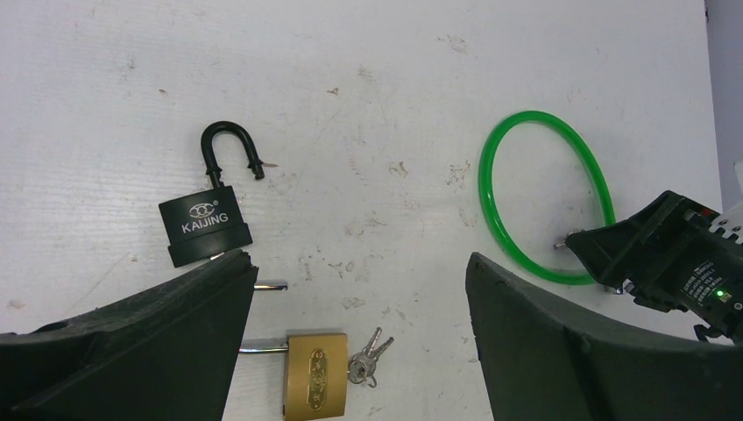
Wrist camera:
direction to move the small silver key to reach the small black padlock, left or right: left
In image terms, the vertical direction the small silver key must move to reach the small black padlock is up.
